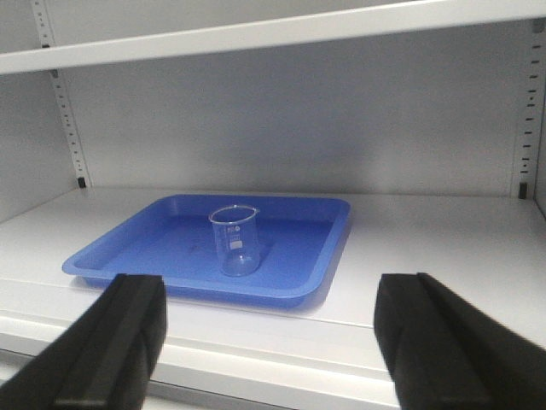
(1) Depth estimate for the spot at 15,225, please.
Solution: The image puts the spot at 15,225 at a depth of 772 millimeters.
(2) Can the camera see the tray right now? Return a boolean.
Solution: true
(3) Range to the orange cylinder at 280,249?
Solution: This photo doesn't show any orange cylinder.
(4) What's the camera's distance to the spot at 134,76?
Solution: The camera is separated from the spot at 134,76 by 825 millimeters.
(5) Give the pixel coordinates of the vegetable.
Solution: I can't see the vegetable here.
